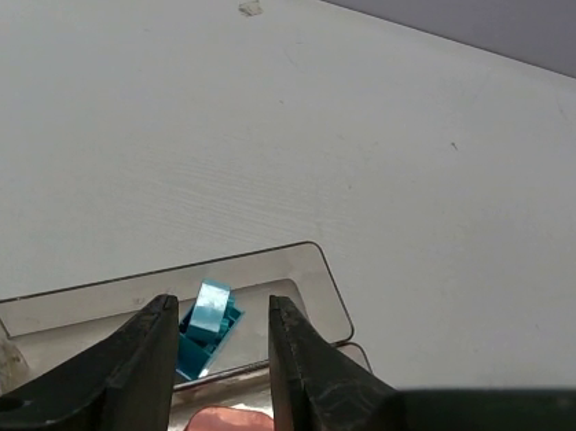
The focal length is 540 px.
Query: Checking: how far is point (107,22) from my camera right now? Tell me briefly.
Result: Measured from the camera, point (107,22) is 53.9 cm away.
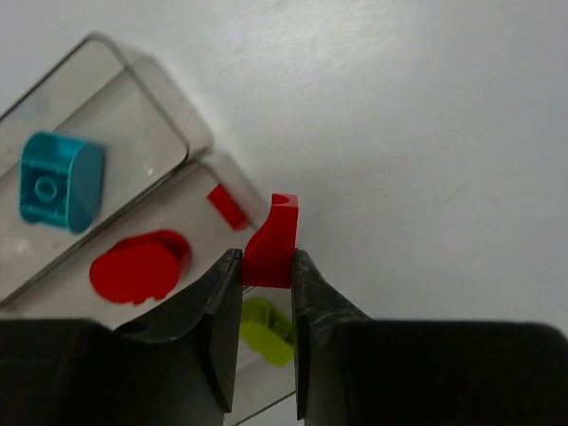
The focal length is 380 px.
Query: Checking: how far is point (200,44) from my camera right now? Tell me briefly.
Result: Measured from the camera, point (200,44) is 24.4 cm away.
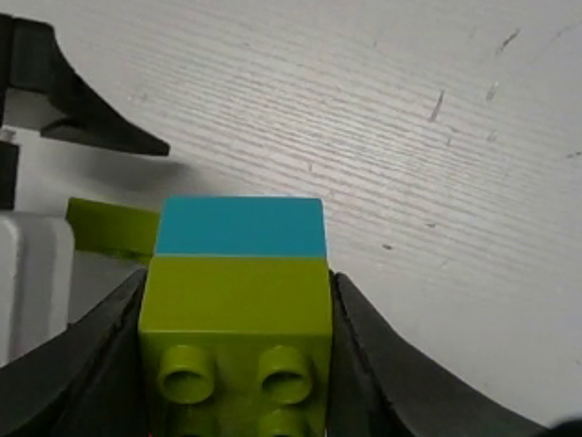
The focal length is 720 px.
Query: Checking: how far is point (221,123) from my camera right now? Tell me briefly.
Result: Measured from the camera, point (221,123) is 34.9 cm away.
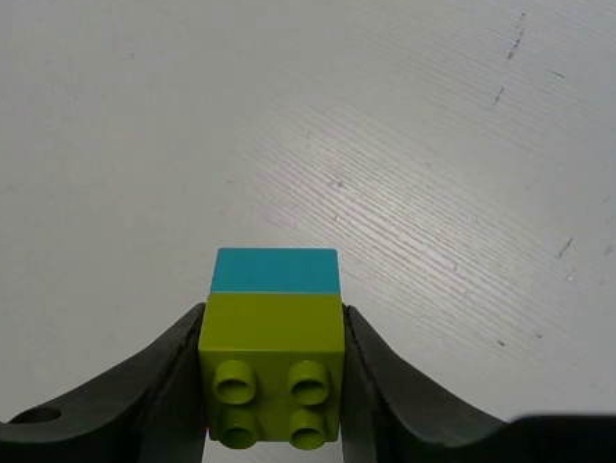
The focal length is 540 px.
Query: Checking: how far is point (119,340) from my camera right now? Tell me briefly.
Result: Measured from the camera, point (119,340) is 36.5 cm away.
